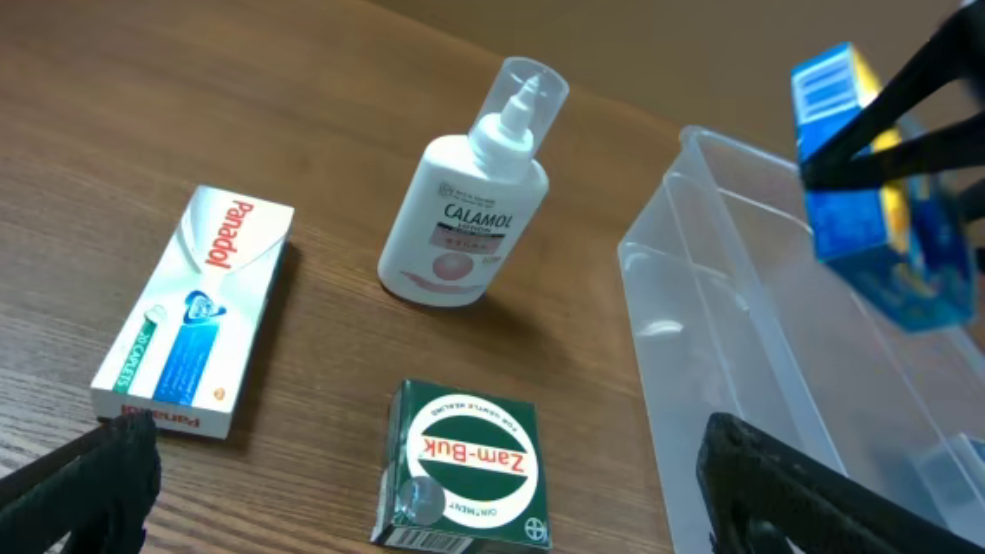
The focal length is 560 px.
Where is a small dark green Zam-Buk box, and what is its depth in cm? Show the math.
Location: (463, 478)
Edges: (386, 461), (545, 485)
Apparent span = sqrt((545 - 386)^2 + (485 - 461)^2) = 161 px
True span ≈ 6.5 cm
Distance from the camera = focal length * true span / apparent span = 560 * 6.5 / 161 = 22.6 cm
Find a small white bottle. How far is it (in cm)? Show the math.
Location: (475, 196)
Edges: (422, 156), (534, 212)
Apparent span = sqrt((534 - 422)^2 + (212 - 156)^2) = 125 px
True span ≈ 6.0 cm
Distance from the camera = focal length * true span / apparent span = 560 * 6.0 / 125 = 26.9 cm
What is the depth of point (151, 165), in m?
0.320
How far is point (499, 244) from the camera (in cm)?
28.0
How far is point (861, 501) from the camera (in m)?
0.064
